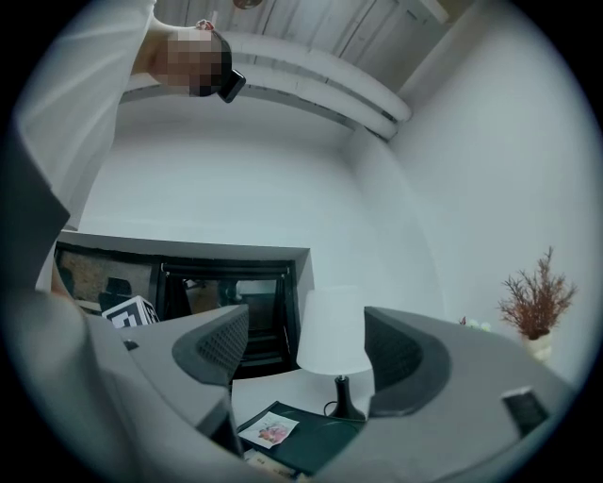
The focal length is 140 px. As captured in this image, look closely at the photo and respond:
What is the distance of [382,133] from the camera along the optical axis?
1.044 metres

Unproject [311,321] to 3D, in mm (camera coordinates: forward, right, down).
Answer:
(265, 17, 171)

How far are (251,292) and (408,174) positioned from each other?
1.897 m

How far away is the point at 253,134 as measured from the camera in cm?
104.8

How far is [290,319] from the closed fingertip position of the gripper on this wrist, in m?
0.892

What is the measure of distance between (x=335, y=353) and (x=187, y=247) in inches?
30.99

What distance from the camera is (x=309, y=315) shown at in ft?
0.912

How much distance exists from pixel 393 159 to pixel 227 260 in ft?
4.855

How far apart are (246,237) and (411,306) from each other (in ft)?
3.527

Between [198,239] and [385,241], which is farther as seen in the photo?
[385,241]

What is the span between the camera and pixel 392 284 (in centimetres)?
87.7

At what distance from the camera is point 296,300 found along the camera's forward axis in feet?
2.972

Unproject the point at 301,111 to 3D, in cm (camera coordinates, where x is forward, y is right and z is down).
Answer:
(106.0, -1.0, -118.3)

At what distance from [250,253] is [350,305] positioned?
2.152 ft

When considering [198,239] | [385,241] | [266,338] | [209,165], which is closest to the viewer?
[198,239]

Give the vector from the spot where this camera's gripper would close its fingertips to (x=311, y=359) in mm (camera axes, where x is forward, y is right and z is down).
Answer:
(110, 23, 176)

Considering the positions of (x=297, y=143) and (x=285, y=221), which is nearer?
(x=285, y=221)

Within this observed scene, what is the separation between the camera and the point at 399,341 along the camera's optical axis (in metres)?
0.046

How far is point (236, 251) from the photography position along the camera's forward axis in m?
0.726

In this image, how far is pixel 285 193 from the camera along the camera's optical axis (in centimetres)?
88.7

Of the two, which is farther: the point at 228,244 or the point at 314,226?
the point at 314,226

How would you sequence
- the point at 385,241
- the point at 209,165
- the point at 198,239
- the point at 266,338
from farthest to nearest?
the point at 266,338 > the point at 385,241 > the point at 209,165 > the point at 198,239

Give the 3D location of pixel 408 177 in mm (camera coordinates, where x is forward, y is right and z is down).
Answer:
(928, 847, -485)

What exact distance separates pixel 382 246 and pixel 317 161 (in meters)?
0.915

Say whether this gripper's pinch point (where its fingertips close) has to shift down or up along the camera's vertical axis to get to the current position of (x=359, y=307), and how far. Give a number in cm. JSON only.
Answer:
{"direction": "down", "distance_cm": 8.7}

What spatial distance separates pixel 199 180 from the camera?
697mm

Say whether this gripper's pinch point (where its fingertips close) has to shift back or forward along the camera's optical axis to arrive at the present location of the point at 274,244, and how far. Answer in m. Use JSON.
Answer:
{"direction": "forward", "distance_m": 0.613}
